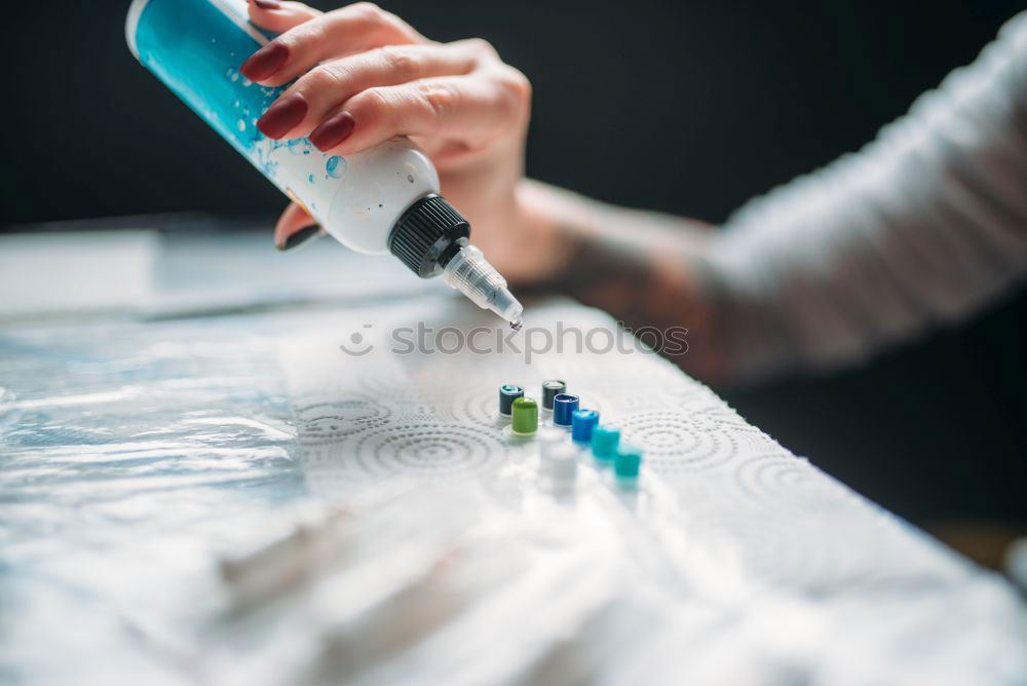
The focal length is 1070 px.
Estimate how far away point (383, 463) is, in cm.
30.6
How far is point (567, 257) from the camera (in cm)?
50.3
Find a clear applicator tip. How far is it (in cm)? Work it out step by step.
Position in the image: (483, 284)
Edge pixels: (453, 256), (523, 324)
Span in the image = √((523 − 453)² + (324 − 256)²) = 98 px
Actual span ≈ 3.1 cm
Depth = focal length × actual span / span in the image = 1070 × 3.1 / 98 = 33.8 cm
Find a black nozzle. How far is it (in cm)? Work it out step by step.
Position in the image: (428, 235)
Edge pixels: (406, 264), (451, 205)
Span in the image = √((451 − 406)² + (264 − 205)²) = 74 px
Actual span ≈ 2.3 cm
Depth = focal length × actual span / span in the image = 1070 × 2.3 / 74 = 33.3 cm
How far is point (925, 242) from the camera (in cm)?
48.1
